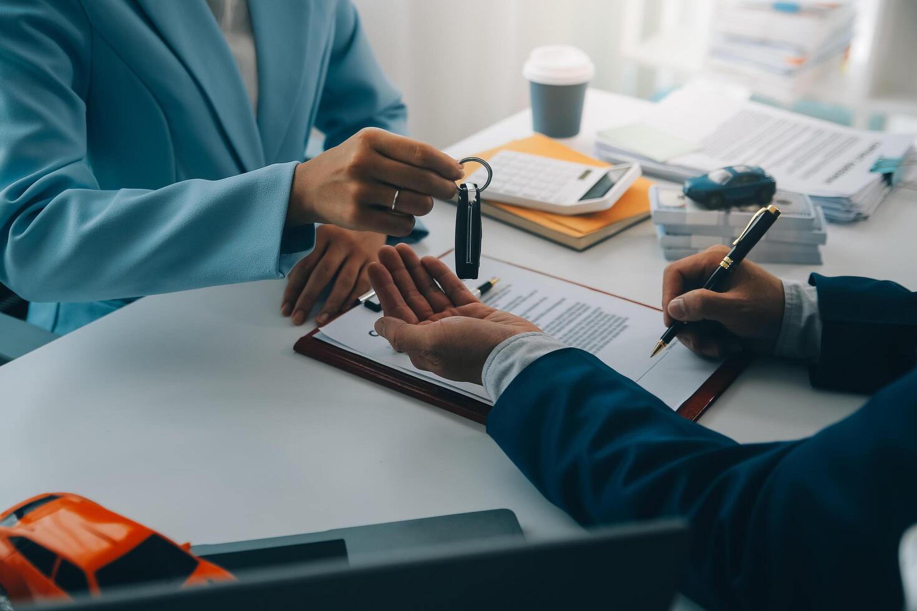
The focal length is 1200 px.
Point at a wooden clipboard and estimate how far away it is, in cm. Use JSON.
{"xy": [473, 404], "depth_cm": 81.4}
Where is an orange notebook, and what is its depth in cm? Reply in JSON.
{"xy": [560, 224], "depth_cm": 103.5}
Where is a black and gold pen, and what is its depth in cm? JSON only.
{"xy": [729, 263], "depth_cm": 86.6}
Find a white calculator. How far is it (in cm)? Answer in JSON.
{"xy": [555, 183], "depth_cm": 108.3}
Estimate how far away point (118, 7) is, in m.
0.927
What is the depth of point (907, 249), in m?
1.009
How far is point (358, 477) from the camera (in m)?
0.762
